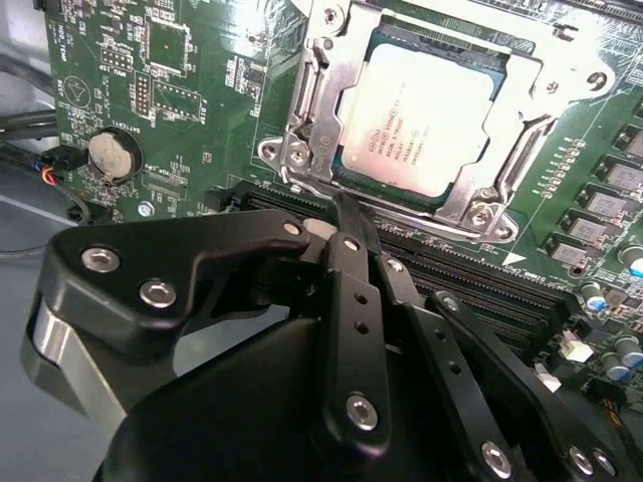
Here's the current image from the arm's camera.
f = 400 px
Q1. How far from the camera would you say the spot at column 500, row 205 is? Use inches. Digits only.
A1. 5.5

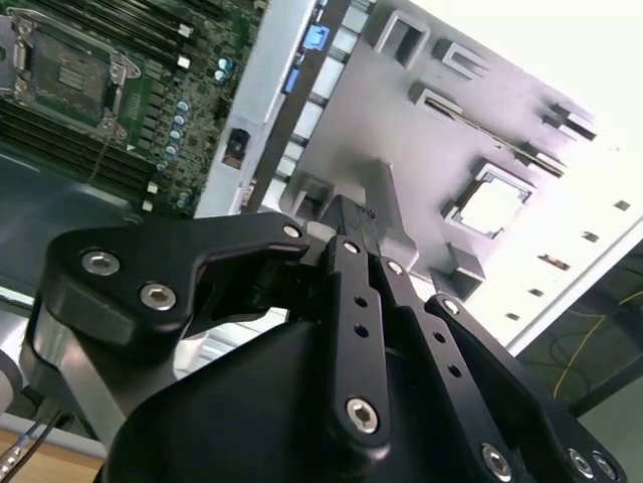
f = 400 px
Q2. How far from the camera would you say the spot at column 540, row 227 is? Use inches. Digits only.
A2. 15.5

